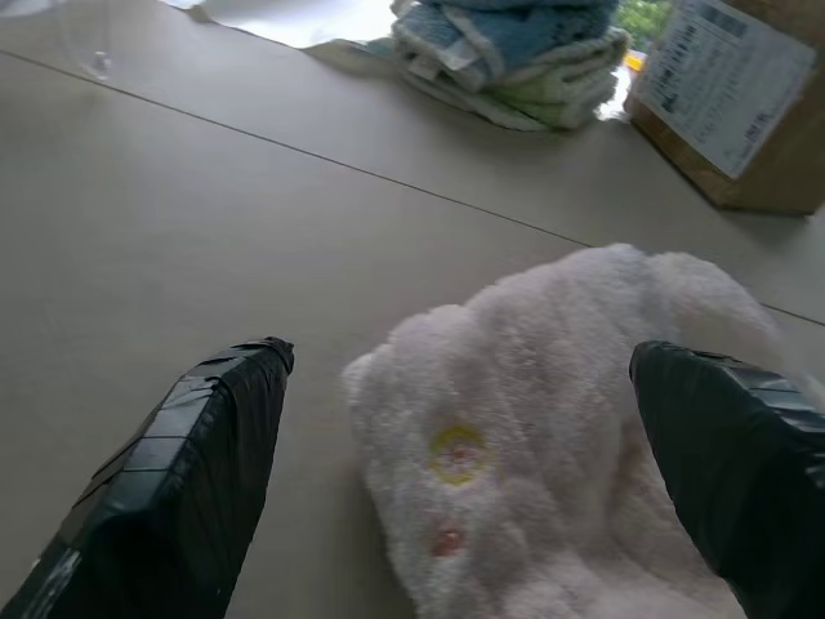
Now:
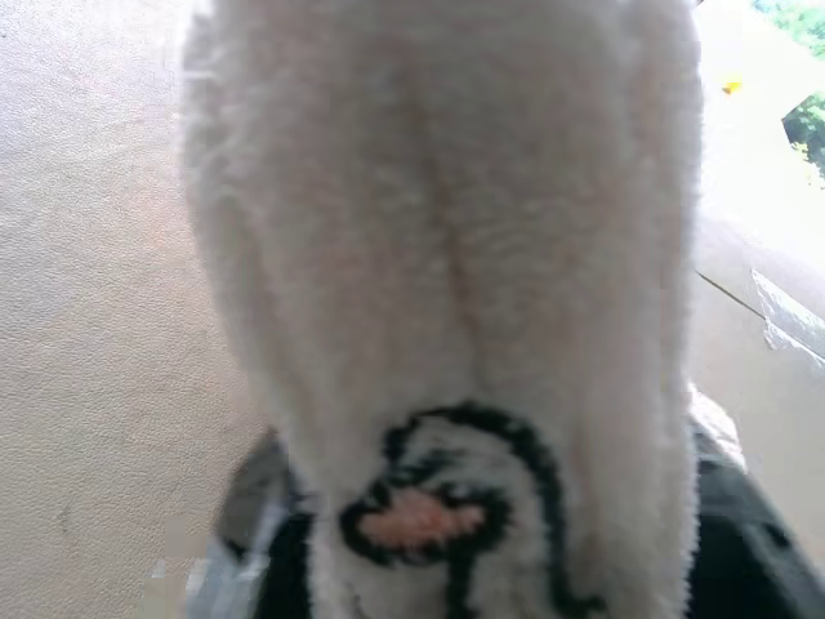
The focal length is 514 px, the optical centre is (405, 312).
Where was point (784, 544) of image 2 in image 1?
on the gripper
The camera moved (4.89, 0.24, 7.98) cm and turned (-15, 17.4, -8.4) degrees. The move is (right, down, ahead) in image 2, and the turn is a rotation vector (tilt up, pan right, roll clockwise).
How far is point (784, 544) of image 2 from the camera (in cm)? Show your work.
Same point in image 1: it moves with the camera, so can't triangulate
Depth by eye ≈ 5.7 cm
